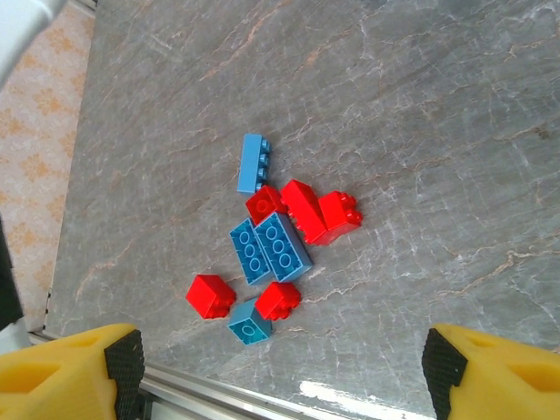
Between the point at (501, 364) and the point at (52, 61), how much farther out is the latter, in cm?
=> 67.9 cm.
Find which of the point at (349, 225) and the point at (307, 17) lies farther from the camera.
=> The point at (307, 17).
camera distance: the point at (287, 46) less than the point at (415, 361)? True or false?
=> False.
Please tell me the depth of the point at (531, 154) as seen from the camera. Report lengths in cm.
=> 25.9 cm.
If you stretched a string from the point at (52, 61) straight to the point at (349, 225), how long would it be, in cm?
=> 77.1 cm.
